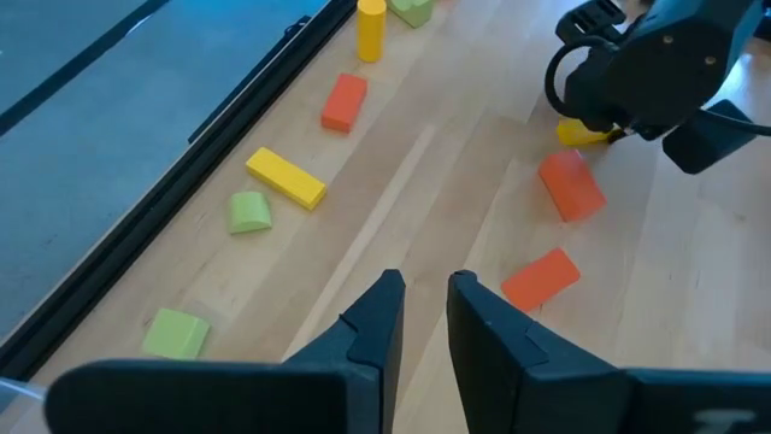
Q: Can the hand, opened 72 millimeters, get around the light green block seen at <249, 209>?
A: yes
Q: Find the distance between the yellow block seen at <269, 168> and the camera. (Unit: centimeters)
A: 35.0
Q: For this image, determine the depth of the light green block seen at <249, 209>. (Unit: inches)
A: 12.9
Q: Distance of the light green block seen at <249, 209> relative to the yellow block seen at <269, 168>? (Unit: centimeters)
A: 4.4
